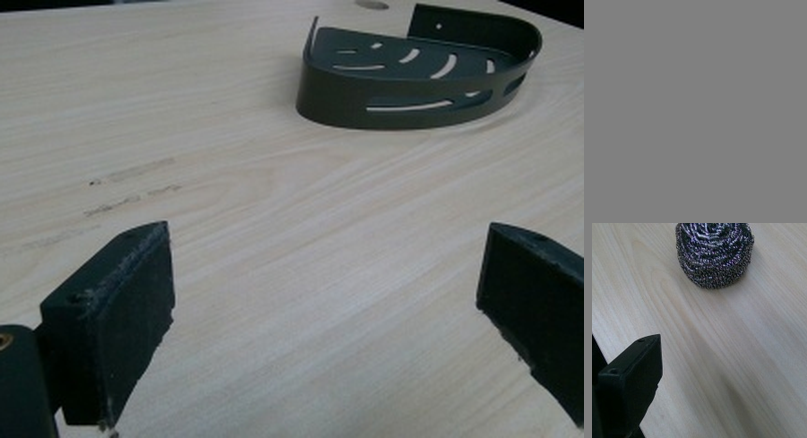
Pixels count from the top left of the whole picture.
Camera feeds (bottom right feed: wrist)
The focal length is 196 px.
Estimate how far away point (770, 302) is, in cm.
16.3
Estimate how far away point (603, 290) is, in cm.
16.6
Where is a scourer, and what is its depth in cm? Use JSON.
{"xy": [715, 253], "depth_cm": 13.4}
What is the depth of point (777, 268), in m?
0.17
